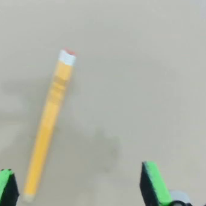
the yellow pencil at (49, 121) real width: 0.7 in
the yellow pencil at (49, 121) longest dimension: 7.1 in
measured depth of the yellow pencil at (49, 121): 9.6 in
